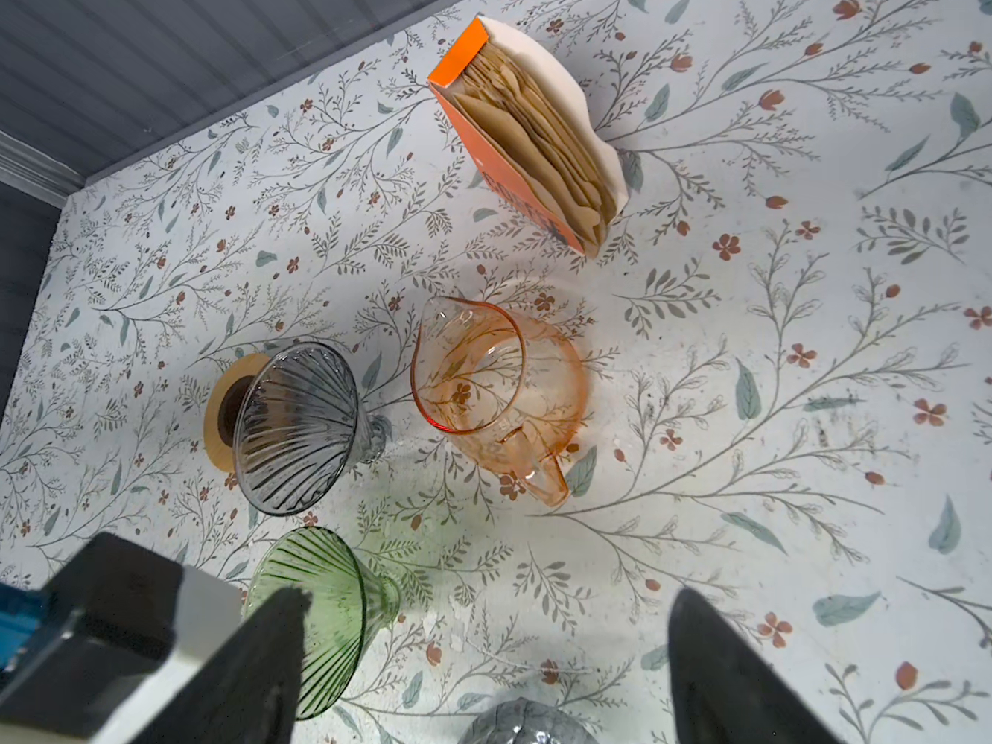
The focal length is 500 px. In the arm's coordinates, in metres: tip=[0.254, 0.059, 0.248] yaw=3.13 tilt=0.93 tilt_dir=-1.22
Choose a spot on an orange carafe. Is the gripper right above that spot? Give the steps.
Orange carafe: pixel (499, 373)
Spot straight below the gripper: (654, 568)
Error right in the picture ≈ -0.097 m
Error up in the picture ≈ 0.125 m
Picture right, in the arm's axes = (cos(yaw), sin(yaw)) = (cos(3.13), sin(3.13)) = (-1.000, 0.012)
Picture up, in the arm's axes = (-sin(yaw), cos(yaw)) = (-0.012, -1.000)
Move = error right · picture right + error up · picture up = -0.097 · (-1.000, 0.012) + 0.125 · (-0.012, -1.000) = (0.096, -0.126) m
New position = tip + move = (0.254, 0.059) + (0.096, -0.126) = (0.350, -0.067) m
Length of the move = √(0.096² + (-0.126)²) = 0.158 m
Lined up (within 0.02 m)? 0.158 ≥ 0.02, so no
